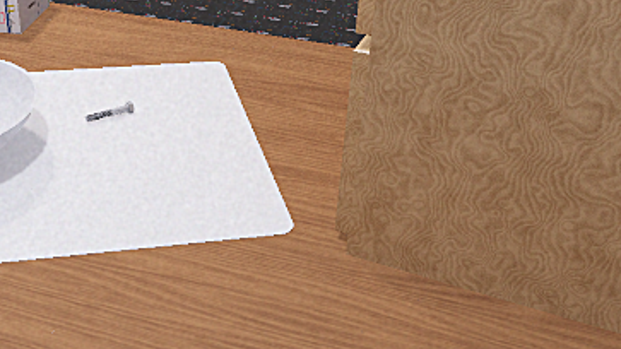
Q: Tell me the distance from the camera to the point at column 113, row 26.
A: 0.792 m.
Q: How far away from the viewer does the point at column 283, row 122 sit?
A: 0.638 m.
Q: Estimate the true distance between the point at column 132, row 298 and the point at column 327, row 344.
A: 0.116 m.
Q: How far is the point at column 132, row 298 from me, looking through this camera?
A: 0.444 m.
